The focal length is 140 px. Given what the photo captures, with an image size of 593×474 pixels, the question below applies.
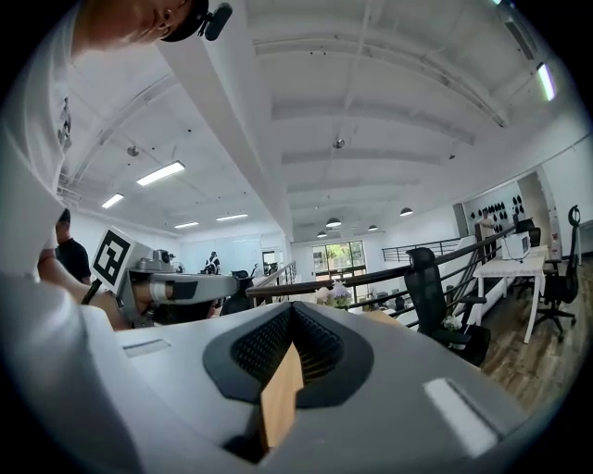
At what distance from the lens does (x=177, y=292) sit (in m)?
0.12

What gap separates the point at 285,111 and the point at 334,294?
2.55m

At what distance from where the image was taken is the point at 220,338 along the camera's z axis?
53mm

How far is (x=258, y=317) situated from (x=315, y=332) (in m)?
0.04

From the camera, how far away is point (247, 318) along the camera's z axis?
0.08 metres

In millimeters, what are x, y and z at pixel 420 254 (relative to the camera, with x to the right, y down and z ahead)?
(809, 120, 741)

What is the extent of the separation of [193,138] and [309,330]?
3075 millimetres

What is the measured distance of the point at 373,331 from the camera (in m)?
0.06

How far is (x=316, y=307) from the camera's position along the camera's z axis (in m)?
0.10

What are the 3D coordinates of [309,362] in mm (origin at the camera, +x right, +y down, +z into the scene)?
(10, 93, 82)

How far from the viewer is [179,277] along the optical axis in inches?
4.96

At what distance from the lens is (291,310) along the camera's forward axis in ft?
0.33

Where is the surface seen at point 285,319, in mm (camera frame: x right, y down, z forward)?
(-8, 63, 96)

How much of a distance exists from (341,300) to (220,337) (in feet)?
2.29

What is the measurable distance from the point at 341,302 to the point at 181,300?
0.68 meters

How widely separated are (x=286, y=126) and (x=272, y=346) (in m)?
2.79

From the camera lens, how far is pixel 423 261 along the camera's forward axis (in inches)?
28.49

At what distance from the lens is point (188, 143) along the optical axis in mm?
1888
